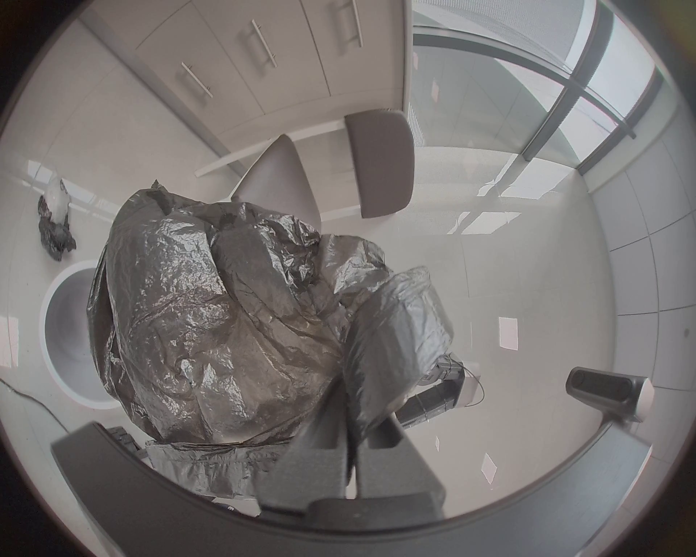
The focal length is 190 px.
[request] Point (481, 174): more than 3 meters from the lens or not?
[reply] No
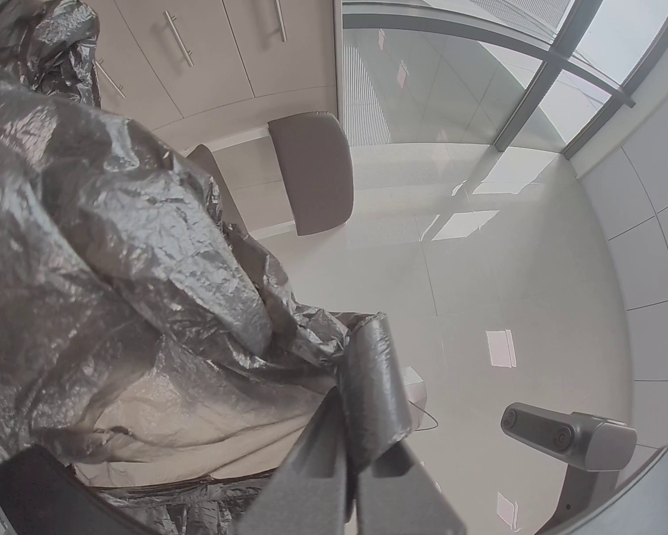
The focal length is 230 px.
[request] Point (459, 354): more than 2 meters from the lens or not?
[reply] No
